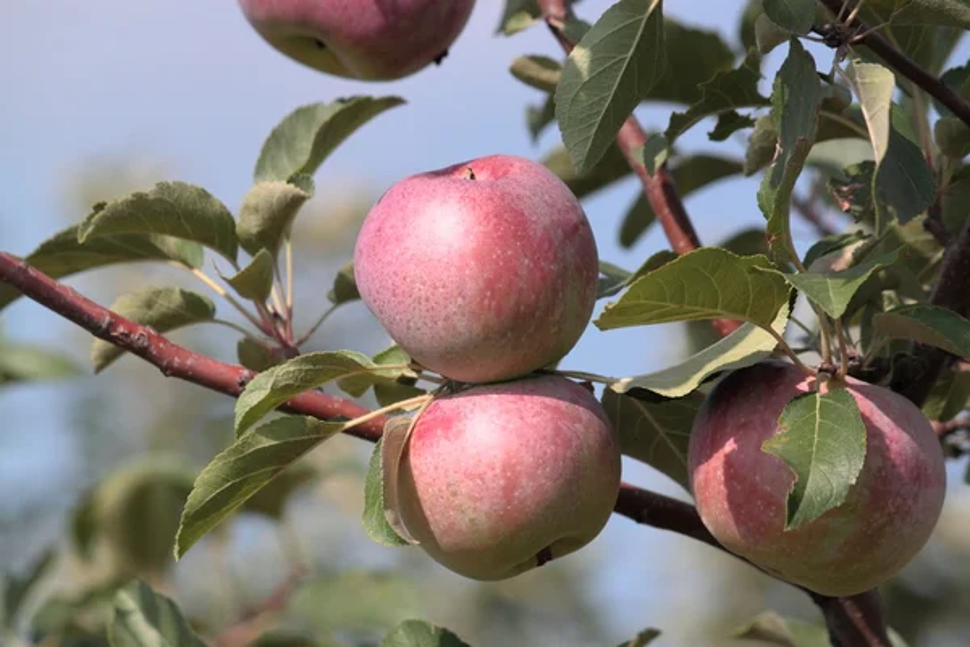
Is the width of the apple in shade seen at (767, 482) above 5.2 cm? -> yes
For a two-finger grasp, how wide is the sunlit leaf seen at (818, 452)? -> roughly 3.0 cm
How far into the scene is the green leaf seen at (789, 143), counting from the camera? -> roughly 58.2 cm
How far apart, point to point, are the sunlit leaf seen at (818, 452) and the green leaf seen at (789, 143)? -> roughly 9.7 cm
